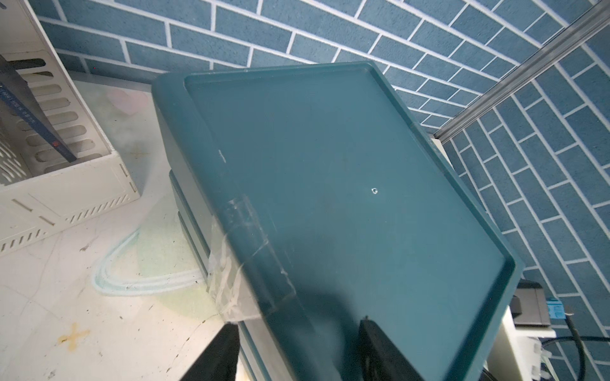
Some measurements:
Compared with point x=456, y=158, is point x=132, y=42 closer to the camera? Answer in JSON. Answer: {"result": true}
Find the distance between point x=132, y=42 and point x=456, y=158. I need it in cm. Round it. Answer in JSON. Answer: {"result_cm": 84}
Is point x=477, y=17 less than 59 cm out from the lens? Answer in JSON. Answer: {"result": true}
